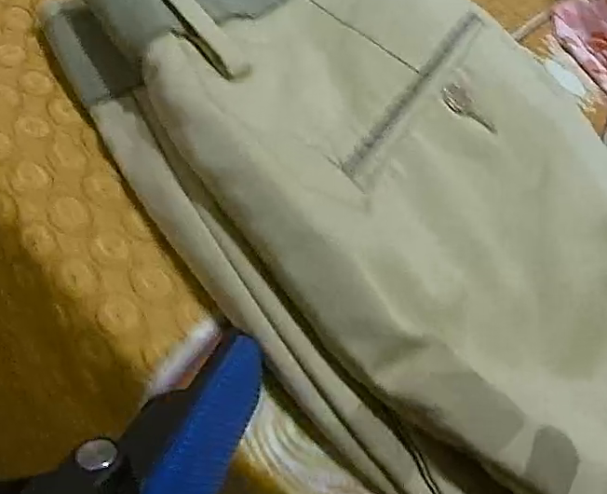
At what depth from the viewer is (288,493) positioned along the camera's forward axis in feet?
0.388

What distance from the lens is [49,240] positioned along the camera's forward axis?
12.3 cm

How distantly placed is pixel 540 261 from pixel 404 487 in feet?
0.311

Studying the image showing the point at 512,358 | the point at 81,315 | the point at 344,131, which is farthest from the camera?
the point at 344,131

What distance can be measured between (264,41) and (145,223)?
7.6cm

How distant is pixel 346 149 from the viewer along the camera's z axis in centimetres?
16.9

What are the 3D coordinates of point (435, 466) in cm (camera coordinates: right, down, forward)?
(2.9, 5.2, 12.7)

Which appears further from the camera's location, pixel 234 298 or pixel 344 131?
pixel 344 131

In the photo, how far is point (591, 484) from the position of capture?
119 millimetres

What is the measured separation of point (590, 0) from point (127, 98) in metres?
0.527

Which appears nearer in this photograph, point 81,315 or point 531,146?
point 81,315

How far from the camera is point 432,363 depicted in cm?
12.8

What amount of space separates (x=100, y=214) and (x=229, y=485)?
6.8 centimetres

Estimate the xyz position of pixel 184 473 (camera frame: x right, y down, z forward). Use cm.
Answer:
(-2.0, 3.5, 8.5)

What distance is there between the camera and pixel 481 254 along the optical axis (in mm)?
170

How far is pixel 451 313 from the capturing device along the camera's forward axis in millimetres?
147

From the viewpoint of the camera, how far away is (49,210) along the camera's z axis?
126 mm

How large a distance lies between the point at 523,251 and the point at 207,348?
109 mm

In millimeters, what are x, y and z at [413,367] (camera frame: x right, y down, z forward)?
(24, 28, 126)

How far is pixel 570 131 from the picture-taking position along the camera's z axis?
0.223 m

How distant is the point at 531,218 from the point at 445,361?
0.270 ft

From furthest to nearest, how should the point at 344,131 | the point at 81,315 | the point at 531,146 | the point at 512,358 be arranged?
1. the point at 531,146
2. the point at 344,131
3. the point at 512,358
4. the point at 81,315
